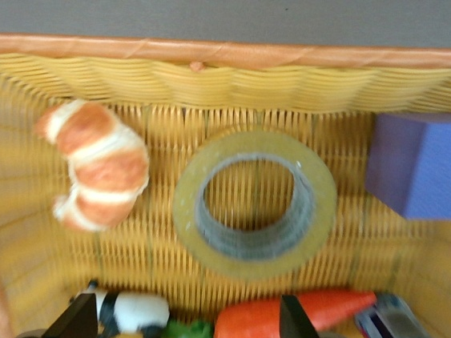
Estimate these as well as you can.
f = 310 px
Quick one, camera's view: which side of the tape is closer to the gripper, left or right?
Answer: left
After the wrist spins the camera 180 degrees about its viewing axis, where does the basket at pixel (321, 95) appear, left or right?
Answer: left
